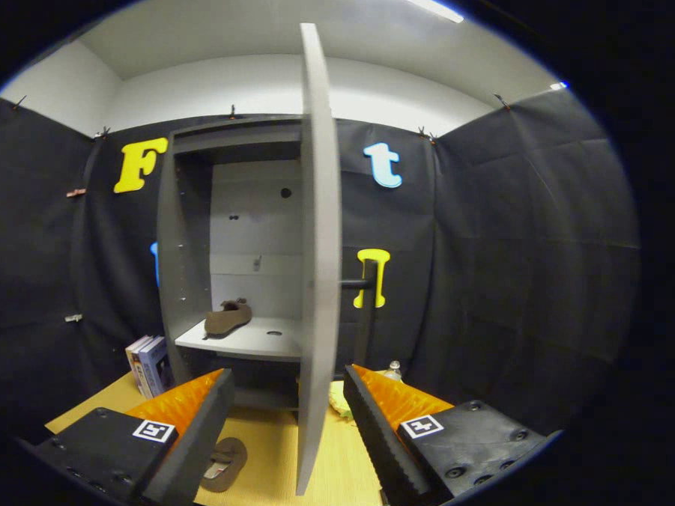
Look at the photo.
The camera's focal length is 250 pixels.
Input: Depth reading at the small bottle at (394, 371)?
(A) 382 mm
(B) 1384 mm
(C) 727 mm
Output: C
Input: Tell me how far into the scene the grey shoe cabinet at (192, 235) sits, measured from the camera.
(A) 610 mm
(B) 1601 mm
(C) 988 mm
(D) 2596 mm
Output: A
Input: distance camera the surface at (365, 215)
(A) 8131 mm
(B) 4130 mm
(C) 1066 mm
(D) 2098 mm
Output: C
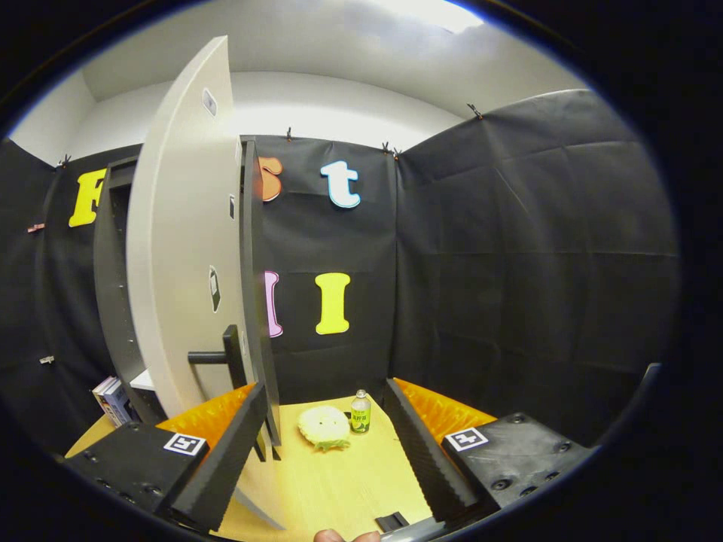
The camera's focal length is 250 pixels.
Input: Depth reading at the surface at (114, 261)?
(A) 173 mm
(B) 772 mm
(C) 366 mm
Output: C
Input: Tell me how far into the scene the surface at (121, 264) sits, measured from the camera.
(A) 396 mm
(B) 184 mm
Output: A
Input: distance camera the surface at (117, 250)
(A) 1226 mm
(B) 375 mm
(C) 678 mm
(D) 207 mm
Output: B
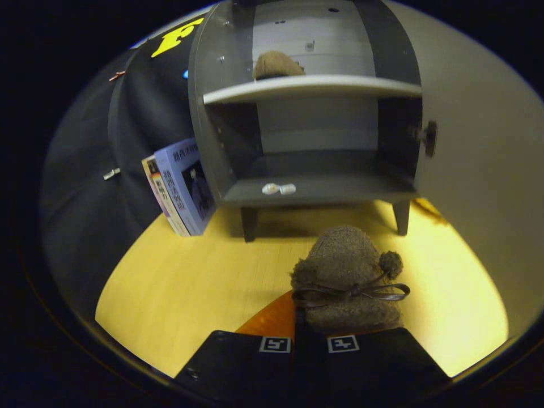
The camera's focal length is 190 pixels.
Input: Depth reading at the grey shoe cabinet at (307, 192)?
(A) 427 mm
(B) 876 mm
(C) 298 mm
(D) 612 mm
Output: C
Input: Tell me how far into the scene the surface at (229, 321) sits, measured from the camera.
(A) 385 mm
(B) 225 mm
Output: B
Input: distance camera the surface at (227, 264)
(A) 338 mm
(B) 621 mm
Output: A
